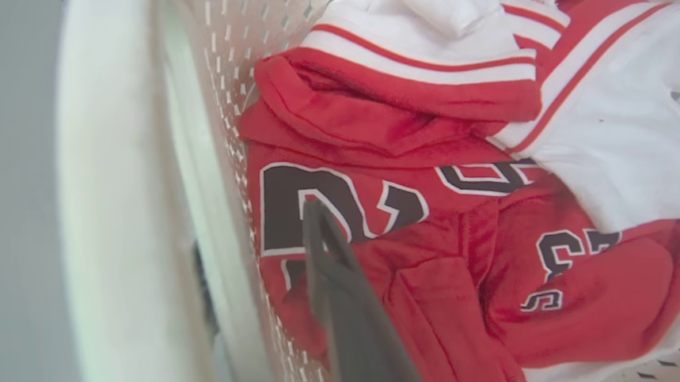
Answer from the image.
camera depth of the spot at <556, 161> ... 0.23 metres
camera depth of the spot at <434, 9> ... 0.20 metres
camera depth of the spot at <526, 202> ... 0.23 metres
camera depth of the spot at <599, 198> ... 0.22 metres
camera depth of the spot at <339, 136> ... 0.18 metres
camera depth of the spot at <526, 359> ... 0.21 metres
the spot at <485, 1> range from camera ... 0.21 metres
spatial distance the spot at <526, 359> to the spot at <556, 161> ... 0.10 metres
